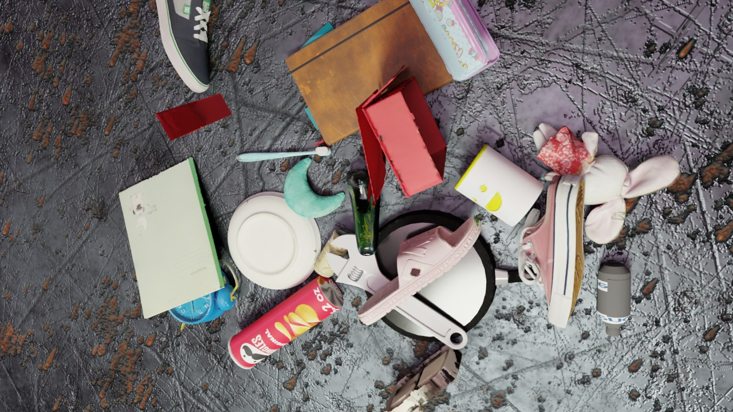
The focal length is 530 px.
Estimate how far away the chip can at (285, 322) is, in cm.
93.8
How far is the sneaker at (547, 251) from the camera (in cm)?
76.3
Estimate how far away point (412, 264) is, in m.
0.769
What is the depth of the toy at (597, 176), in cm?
76.3
